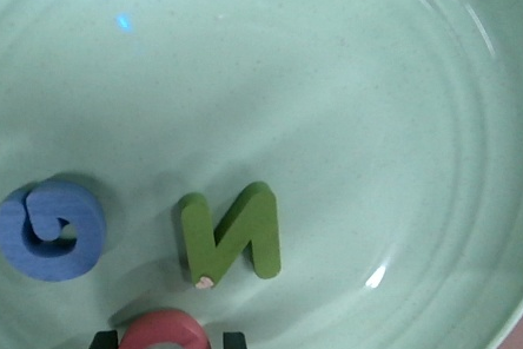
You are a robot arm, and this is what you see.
For the blue letter, is its width over 0.02 meters? True or false?
True

How far do you reckon the blue letter at pixel (52, 229) is from the pale green plate at pixel (291, 45)?
The actual distance between the blue letter and the pale green plate is close to 0.086 meters.

Compute the depth of the blue letter in camera coordinates.
The scene depth at the blue letter is 0.133 meters.

